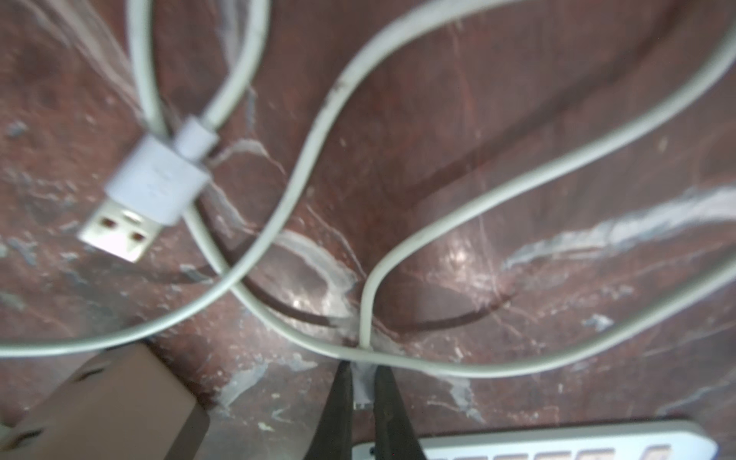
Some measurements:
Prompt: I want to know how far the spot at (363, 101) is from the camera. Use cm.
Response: Its depth is about 6.0 cm.

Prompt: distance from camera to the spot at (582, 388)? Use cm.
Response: Somewhere near 9.9 cm.

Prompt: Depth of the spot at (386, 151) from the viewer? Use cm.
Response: That's 6.5 cm.

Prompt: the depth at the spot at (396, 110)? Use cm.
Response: Around 6.1 cm.

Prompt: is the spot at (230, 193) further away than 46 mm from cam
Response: yes

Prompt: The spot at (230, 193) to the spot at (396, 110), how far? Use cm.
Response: The distance is about 4.8 cm.

